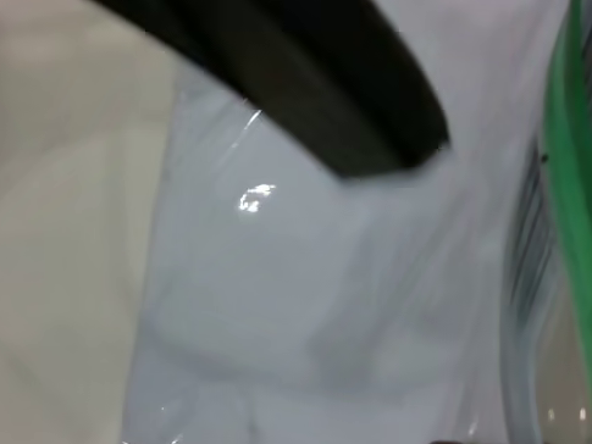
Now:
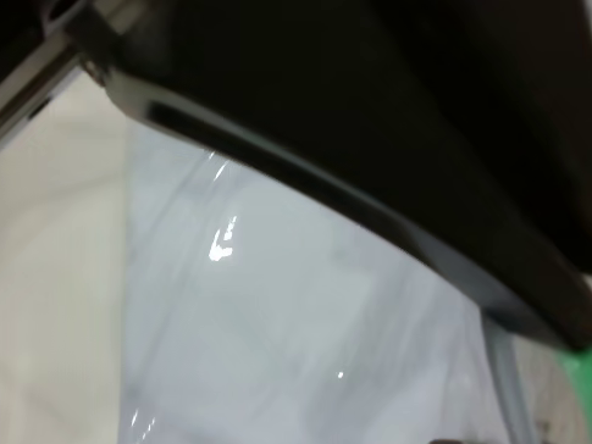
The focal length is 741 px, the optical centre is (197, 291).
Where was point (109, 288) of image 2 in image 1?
[137, 269]
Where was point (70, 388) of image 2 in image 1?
[91, 371]
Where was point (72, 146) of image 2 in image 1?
[103, 117]
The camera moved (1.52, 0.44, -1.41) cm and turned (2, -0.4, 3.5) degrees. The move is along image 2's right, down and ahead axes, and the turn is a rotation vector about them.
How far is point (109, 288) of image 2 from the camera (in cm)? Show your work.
In image 1: (137, 269)
Lens distortion: small
Without the rotation = (137, 269) rotated by (-2, 0.4, -3.5) degrees = (142, 298)
Disparity in x = 142 - 109 = 33 px
Pixels from centre = 142 - 197 = -55 px
Depth = (focal length * move right - pixels from centre * move ahead) / disparity = (741 * 1.52 - (-55) * (-1.41)) / 33 = (1126.32 - 77.55) / 33 = 1048.77 / 33 = 31.8 cm
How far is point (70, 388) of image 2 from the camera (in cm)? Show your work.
In image 1: (91, 371)
Lens distortion: small
Without the rotation = (91, 371) rotated by (-2, 0.4, -3.5) degrees = (102, 403)
Disparity in x = 102 - 70 = 32 px
Pixels from centre = 102 - 197 = -95 px
Depth = (focal length * move right - pixels from centre * move ahead) / disparity = (741 * 1.52 - (-95) * (-1.41)) / 32 = (1126.32 - 133.95) / 32 = 992.37 / 32 = 31.0 cm
